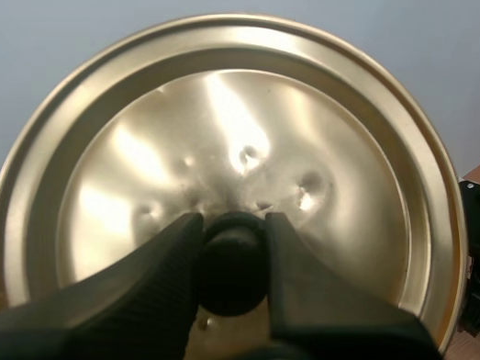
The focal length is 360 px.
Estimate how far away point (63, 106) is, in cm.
13.2
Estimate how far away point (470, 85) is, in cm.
57.2
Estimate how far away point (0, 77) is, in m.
0.301
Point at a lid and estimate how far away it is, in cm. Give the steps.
Position in the image: (212, 116)
Opposite edges: (10, 153), (457, 191)
Size in the image = sqrt((457 - 10)^2 + (191 - 153)^2) = 449 px
Actual size ≈ 16.6 cm
Distance from the camera = focal length * actual size / size in the image = 360 * 16.6 / 449 = 13.3 cm
